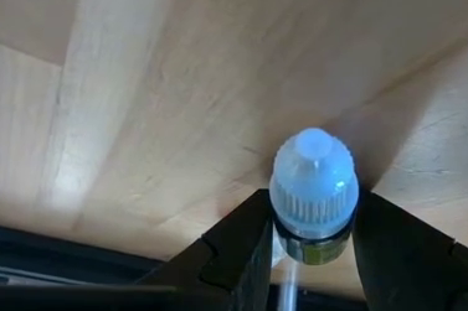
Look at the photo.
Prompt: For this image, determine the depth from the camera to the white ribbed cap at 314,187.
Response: 8.2 cm

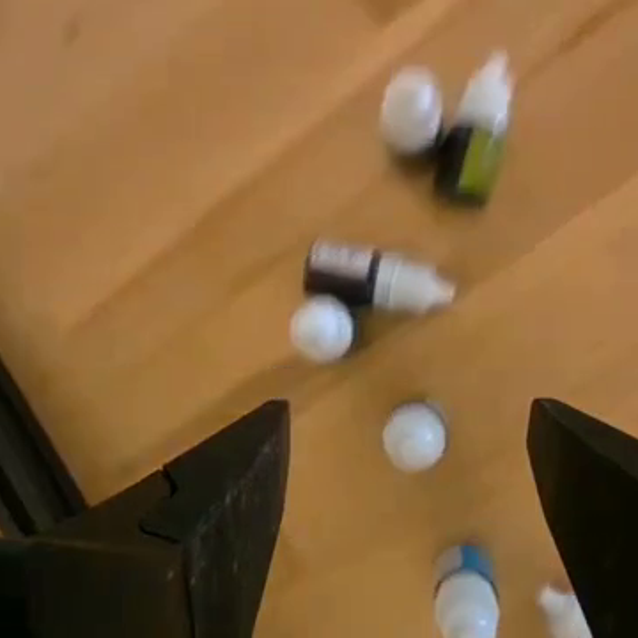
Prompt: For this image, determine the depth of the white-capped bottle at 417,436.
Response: 17.8 cm

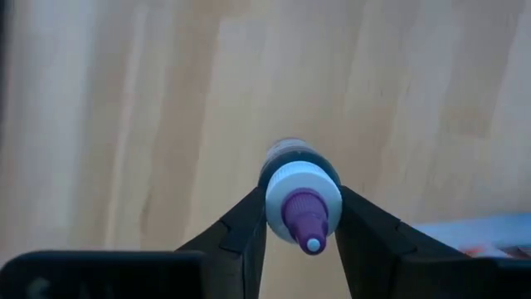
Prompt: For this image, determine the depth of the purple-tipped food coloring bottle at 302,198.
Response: 8.9 cm

